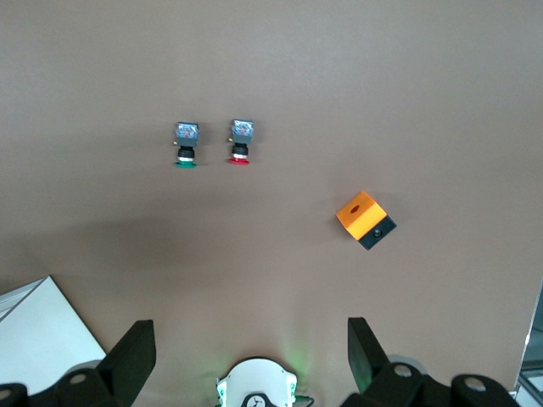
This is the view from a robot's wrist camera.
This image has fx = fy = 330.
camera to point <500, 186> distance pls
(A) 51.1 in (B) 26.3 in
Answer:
(B) 26.3 in
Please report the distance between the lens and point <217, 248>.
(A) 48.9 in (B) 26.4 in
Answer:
(B) 26.4 in
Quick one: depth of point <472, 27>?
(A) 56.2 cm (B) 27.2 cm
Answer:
(A) 56.2 cm
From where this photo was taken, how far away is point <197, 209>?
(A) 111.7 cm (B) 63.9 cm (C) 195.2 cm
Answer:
(B) 63.9 cm
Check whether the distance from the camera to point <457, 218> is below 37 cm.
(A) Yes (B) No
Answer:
(B) No
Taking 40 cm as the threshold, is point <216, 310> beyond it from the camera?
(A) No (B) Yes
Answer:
(B) Yes
